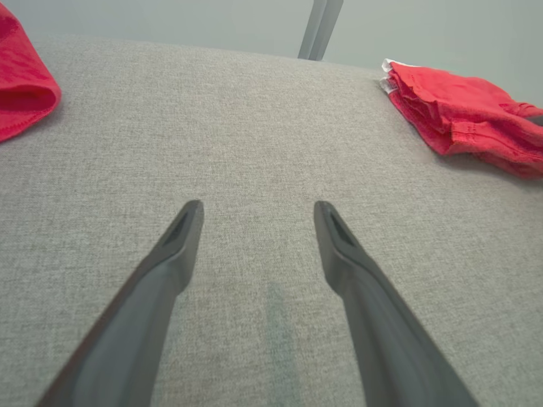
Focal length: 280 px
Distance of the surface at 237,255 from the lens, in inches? Around 5.8 inches.
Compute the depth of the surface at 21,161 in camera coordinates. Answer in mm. I'd say 149 millimetres.
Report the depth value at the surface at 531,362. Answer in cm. The depth is 15.8 centimetres.
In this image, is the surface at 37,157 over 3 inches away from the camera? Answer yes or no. yes
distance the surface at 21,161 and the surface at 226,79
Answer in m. About 0.184 metres, straight-line.
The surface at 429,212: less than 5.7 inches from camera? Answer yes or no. no
